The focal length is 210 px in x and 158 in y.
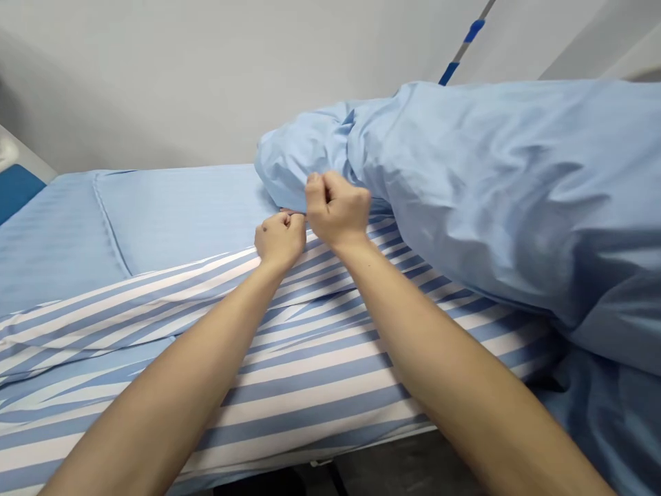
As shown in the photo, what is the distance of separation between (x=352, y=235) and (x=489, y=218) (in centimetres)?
11.6

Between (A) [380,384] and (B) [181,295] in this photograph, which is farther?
(B) [181,295]

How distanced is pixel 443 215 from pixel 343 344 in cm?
20.8

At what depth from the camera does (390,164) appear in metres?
0.285

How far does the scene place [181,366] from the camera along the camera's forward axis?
0.435 feet

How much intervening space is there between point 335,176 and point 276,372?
10.48 inches

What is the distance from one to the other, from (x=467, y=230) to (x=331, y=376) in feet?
0.735

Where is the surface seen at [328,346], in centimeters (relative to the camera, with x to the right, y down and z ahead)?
(-0.4, 14.4, 24.5)

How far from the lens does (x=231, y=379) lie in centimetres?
15.9

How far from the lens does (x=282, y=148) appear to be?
402mm

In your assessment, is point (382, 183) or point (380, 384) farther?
point (382, 183)

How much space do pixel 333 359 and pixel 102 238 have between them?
1.765 feet

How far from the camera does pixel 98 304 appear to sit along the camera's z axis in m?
0.213

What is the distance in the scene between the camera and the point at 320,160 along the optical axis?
0.375 m

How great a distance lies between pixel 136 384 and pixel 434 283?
36.3 cm

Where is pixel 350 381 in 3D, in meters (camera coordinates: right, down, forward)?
(0.017, 0.165, 0.213)

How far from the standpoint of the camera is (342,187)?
21.7 centimetres

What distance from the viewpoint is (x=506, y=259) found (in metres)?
0.237

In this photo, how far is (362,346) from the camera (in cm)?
24.4

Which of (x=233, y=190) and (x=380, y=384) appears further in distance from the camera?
(x=233, y=190)

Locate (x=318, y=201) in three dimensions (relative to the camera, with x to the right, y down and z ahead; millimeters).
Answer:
(-13, -62, 218)
